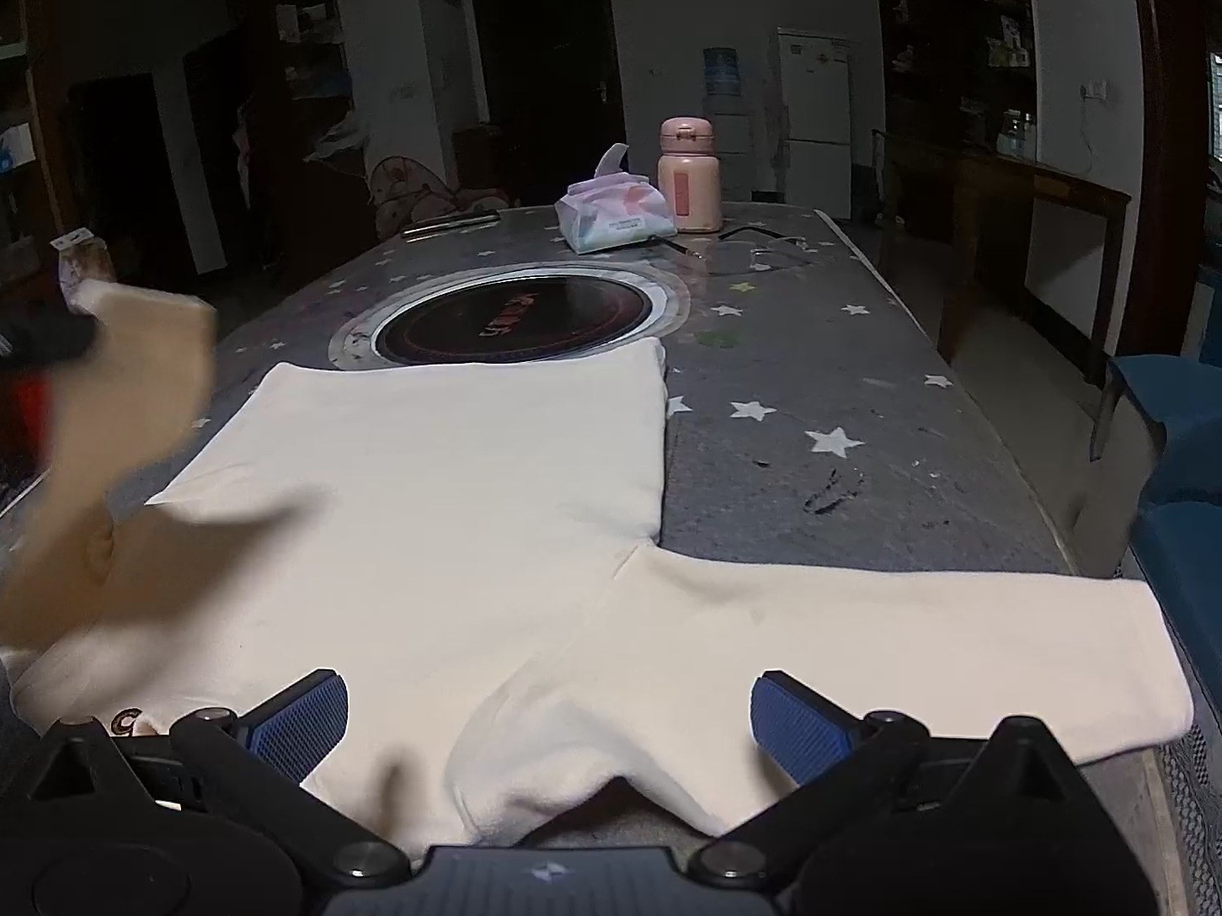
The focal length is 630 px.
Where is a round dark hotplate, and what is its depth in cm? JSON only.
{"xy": [517, 320], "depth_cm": 50.0}
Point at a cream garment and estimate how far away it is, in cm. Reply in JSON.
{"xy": [643, 696], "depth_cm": 17.1}
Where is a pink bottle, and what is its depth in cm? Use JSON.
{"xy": [691, 172], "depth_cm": 65.3}
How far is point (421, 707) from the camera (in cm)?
18.4
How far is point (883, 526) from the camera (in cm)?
24.0
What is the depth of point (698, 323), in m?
0.45
